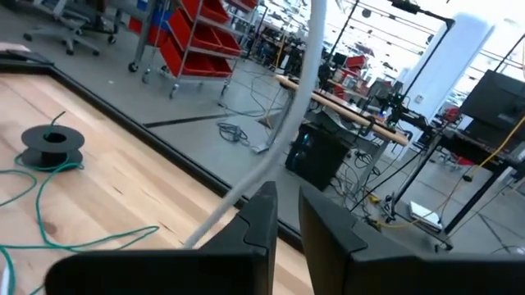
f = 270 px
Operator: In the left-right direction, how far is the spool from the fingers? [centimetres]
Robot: 28.3 left
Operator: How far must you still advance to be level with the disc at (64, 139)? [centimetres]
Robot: 25.4
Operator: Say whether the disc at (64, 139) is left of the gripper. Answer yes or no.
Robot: Yes
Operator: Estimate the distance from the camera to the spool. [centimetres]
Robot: 33.6
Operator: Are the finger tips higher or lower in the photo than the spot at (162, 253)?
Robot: Higher
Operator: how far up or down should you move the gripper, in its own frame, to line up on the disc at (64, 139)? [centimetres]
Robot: 6.2 down
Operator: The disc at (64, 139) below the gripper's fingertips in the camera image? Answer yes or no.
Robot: No
